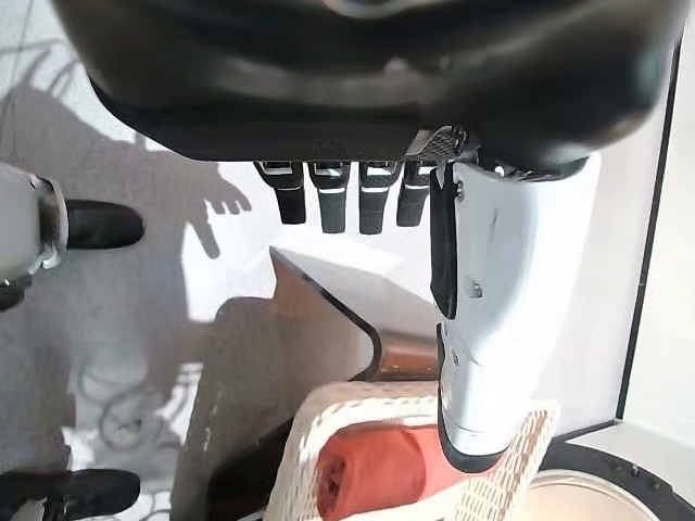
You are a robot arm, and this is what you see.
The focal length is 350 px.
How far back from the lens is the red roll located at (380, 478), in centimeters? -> 31.1 centimeters
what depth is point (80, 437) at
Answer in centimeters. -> 53.4 centimeters
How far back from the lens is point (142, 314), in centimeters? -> 55.1 centimeters
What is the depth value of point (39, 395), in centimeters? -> 50.5 centimeters
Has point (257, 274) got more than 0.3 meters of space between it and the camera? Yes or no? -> Yes
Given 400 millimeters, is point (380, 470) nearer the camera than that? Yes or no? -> Yes
